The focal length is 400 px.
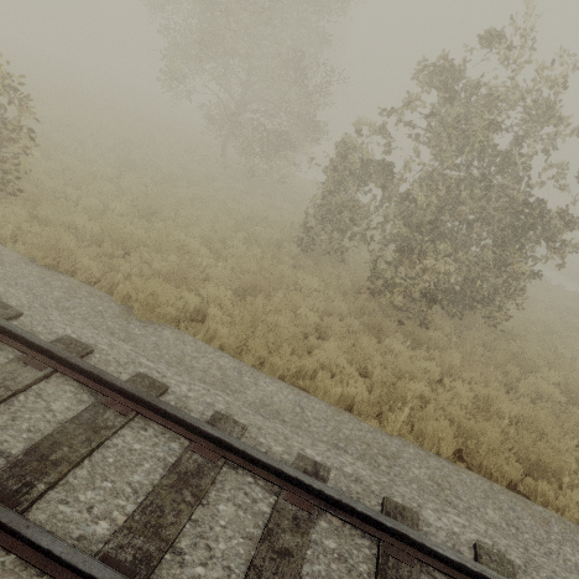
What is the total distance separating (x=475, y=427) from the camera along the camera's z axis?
20.5ft

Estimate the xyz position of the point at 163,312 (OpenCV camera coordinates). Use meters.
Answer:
(-1.91, 0.36, 6.20)

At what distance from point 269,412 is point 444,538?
95.1 inches

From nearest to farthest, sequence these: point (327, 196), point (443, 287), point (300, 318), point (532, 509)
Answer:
1. point (532, 509)
2. point (300, 318)
3. point (443, 287)
4. point (327, 196)

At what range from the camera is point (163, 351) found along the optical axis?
5543 millimetres

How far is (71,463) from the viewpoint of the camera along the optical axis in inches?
135

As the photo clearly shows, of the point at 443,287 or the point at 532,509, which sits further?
the point at 443,287

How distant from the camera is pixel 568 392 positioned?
963 centimetres

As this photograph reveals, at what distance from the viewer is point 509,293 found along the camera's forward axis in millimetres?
10648

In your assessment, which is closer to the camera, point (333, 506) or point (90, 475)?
point (90, 475)

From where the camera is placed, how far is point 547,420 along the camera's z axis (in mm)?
7734

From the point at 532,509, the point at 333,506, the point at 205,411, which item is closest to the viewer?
the point at 333,506

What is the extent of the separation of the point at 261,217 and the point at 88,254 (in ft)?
25.1

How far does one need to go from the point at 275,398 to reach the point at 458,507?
264 centimetres

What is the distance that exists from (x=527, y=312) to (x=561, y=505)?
11627mm

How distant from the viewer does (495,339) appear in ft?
38.1

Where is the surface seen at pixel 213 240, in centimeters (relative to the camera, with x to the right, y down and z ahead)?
(-201, -129, 1083)

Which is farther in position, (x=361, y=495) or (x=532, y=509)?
(x=532, y=509)

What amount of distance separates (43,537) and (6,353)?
243 cm

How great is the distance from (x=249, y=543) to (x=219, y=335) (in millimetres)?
3549

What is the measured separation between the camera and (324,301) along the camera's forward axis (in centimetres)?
1020

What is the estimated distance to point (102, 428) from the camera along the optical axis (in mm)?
3841

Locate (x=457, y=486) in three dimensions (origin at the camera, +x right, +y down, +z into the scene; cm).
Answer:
(218, 257, 494)
